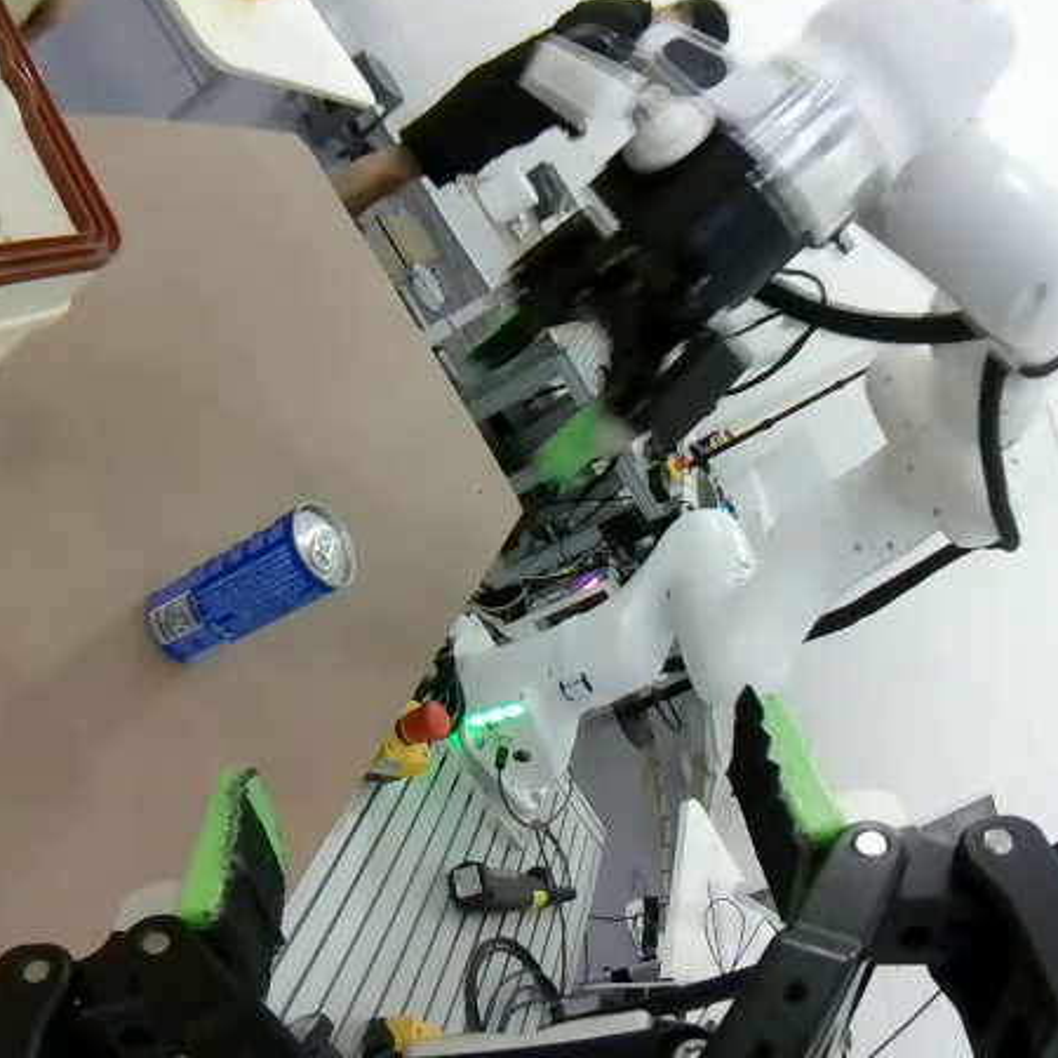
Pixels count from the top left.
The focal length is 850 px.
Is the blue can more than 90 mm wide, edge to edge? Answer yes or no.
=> No
